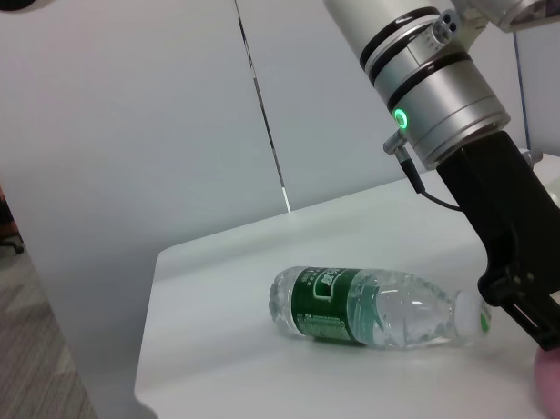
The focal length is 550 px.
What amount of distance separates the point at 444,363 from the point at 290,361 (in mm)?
123

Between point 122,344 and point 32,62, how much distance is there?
1.474 ft

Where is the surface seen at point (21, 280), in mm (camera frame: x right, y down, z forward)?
(-1626, 448, 3522)

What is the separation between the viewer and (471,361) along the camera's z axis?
39.2cm

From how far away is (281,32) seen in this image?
2.636 ft

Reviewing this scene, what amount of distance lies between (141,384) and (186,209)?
40.4 centimetres

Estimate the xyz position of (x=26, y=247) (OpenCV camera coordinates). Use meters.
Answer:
(-0.380, 0.058, 0.840)

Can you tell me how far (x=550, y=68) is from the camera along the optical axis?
78.0cm

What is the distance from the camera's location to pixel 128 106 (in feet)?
2.632

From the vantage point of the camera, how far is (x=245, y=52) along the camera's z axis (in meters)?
0.804

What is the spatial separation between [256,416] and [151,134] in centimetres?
52.5

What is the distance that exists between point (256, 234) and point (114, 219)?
0.222m

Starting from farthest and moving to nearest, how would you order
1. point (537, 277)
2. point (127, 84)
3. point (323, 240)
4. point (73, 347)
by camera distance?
point (73, 347)
point (127, 84)
point (323, 240)
point (537, 277)

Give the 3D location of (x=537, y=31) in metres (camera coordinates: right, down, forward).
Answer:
(0.365, -0.253, 0.785)

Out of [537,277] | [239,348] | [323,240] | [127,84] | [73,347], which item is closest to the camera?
[537,277]

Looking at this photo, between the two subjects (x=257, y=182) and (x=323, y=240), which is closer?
(x=323, y=240)

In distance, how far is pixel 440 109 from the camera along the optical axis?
1.115ft

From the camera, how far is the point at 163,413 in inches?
16.87

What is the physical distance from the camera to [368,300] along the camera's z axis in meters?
0.418

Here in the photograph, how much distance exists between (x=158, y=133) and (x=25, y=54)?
0.662 ft

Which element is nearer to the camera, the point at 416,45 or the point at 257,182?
the point at 416,45

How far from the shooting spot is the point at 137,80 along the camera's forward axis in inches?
31.25

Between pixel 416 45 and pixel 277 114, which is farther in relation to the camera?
pixel 277 114
